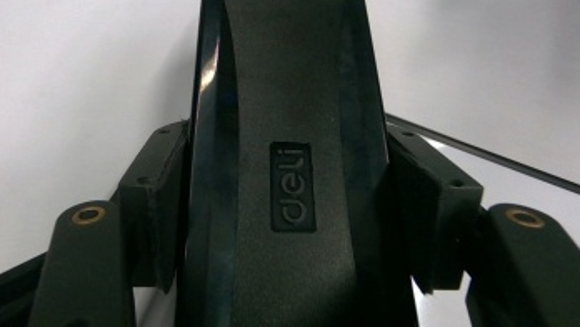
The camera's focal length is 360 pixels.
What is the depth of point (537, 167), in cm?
12.5
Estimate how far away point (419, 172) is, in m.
0.07
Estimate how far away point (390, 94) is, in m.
0.14
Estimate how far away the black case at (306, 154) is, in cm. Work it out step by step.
Actual span ≈ 4.3 cm
Edge pixels: (192, 154), (387, 154)
Apparent span = 387 - 192 = 195 px
Depth = focal length · actual span / apparent span = 360 · 4.3 / 195 = 7.9 cm
